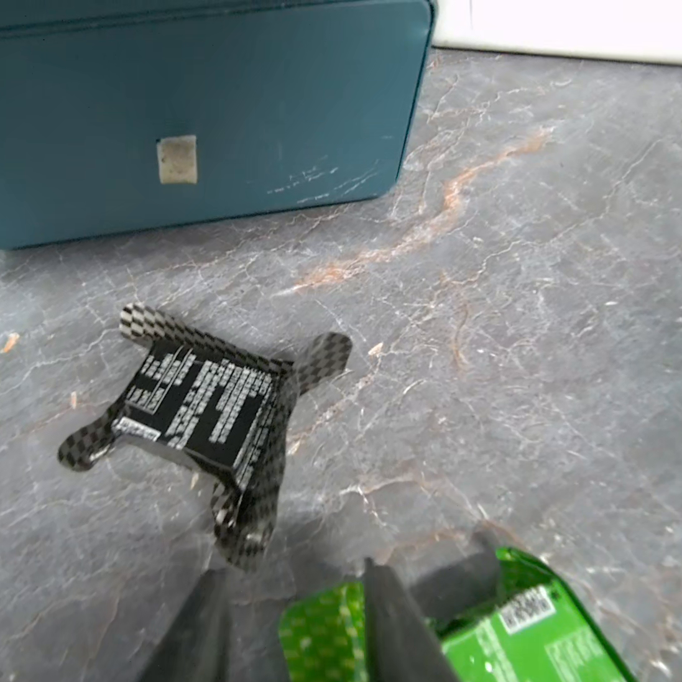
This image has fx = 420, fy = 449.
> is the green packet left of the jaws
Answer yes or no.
no
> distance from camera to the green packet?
Around 94 mm.
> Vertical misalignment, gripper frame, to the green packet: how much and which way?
It's 14 mm down.
